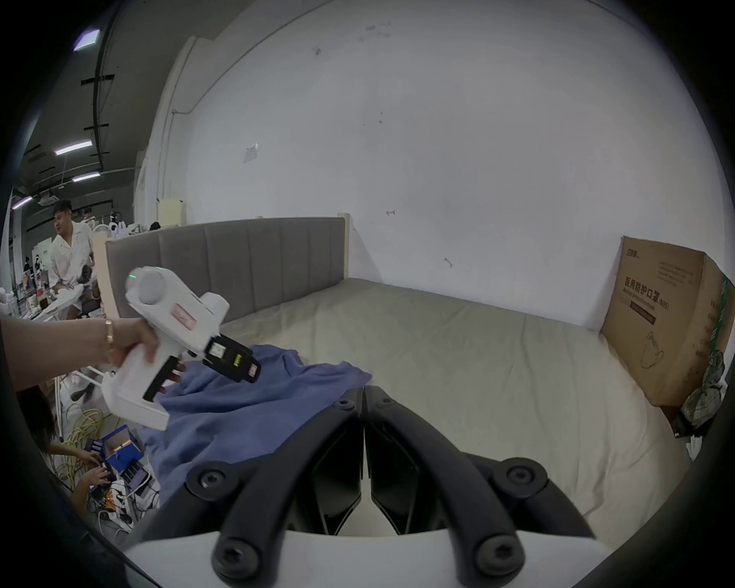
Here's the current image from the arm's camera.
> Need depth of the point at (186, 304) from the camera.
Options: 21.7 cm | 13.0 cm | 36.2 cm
21.7 cm
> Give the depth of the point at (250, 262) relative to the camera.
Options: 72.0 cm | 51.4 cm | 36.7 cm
72.0 cm
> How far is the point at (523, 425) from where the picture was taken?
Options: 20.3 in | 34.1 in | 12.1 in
12.1 in
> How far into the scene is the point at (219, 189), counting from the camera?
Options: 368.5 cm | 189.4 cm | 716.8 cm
189.4 cm
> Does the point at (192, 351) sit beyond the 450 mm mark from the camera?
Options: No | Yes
No
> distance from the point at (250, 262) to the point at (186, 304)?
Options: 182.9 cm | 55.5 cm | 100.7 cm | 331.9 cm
55.5 cm
